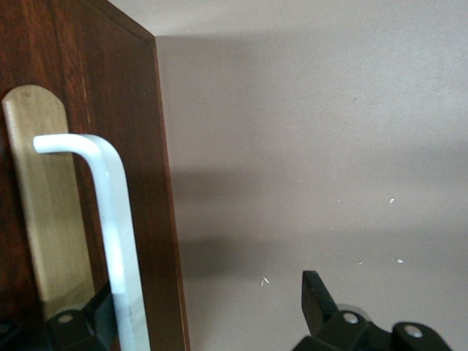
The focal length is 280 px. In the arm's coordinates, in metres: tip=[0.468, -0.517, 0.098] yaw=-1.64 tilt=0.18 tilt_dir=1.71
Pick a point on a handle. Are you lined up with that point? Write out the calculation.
Handle: at (95, 149)
Where the gripper would land: (245, 229)
Offset right in the picture ≈ -0.039 m
Offset up in the picture ≈ 0.081 m
Picture right, in the arm's axes = (cos(yaw), sin(yaw)) = (cos(-1.64), sin(-1.64)) = (-0.069, -0.998)
Picture up, in the arm's axes = (-sin(yaw), cos(yaw)) = (0.998, -0.069)
Move = offset right · picture right + offset up · picture up = -0.039 · (-0.069, -0.998) + 0.081 · (0.998, -0.069) = (0.084, 0.033) m
New position = tip + move = (0.468, -0.517) + (0.084, 0.033) = (0.552, -0.484) m
Length of the move = √(0.084² + 0.033²) = 0.090 m
Lined up (within 0.02 m)? 0.090 ≥ 0.02, so no
